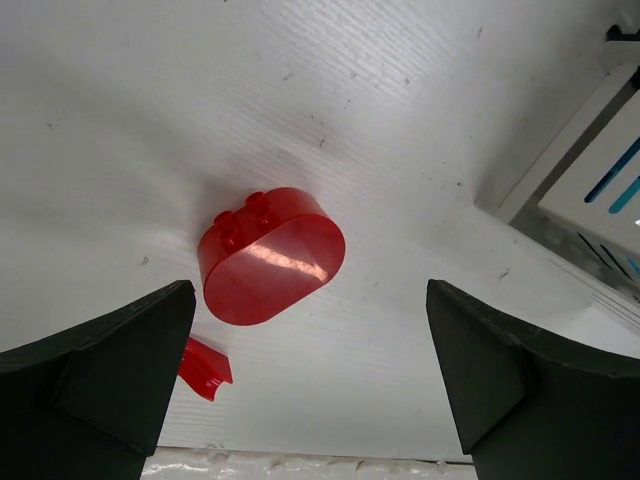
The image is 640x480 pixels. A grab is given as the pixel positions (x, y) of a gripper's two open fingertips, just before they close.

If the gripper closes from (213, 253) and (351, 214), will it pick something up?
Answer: No

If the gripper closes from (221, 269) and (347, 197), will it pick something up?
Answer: No

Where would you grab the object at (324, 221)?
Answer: [[185, 301], [348, 203]]

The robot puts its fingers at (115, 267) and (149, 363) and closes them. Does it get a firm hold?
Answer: No

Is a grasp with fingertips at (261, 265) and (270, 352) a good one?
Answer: No

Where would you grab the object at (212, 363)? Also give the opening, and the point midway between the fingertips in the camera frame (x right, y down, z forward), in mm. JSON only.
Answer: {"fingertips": [[178, 388], [227, 338]], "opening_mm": 39, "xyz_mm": [-63, 62, 203]}

